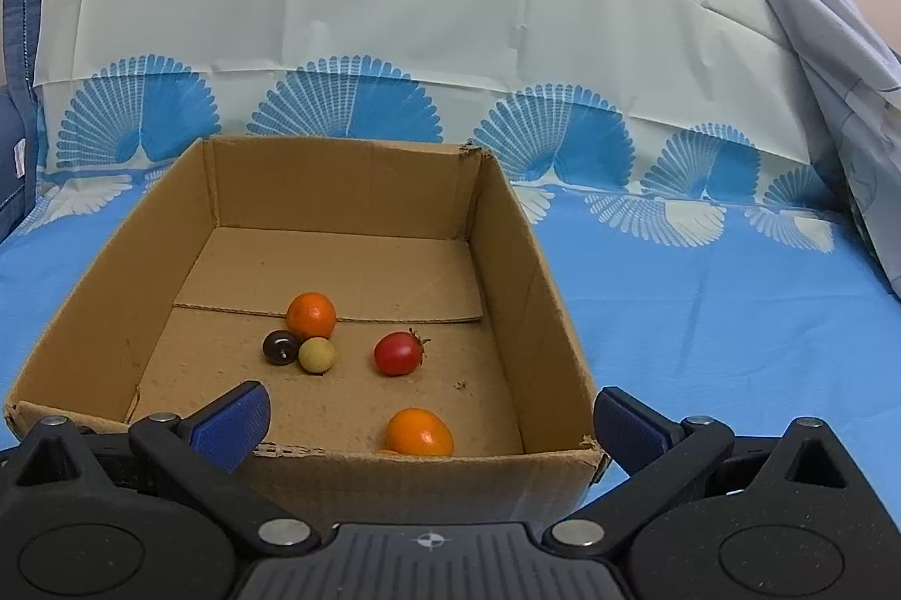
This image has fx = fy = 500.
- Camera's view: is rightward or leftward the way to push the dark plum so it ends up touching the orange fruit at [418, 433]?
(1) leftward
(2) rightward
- 2
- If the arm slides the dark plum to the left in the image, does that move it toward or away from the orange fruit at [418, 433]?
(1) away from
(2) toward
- 1
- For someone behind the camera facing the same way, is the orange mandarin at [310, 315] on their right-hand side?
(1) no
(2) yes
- 1
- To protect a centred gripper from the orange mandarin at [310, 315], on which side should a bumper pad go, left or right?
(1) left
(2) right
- 1
